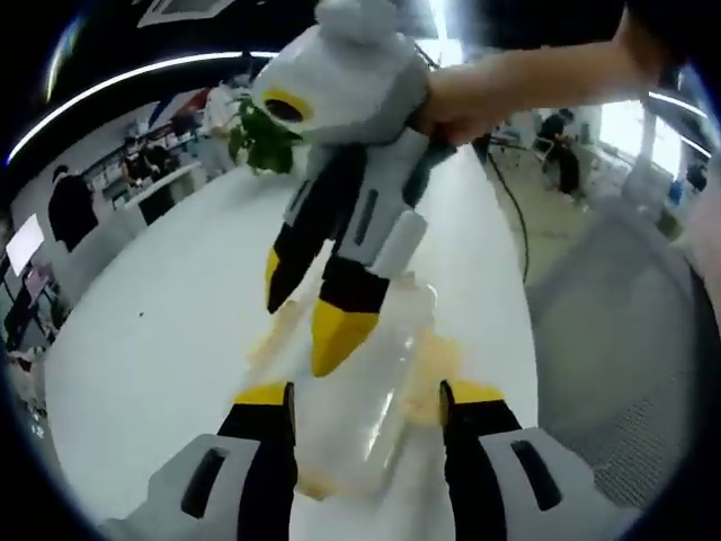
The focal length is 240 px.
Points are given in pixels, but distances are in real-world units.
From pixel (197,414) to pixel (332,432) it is 16 cm.
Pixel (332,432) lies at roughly 18 cm from the camera.
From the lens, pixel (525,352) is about 20 cm away.
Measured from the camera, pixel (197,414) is 18 cm away.
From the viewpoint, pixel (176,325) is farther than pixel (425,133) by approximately 18 cm.
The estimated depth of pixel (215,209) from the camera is 62 cm.
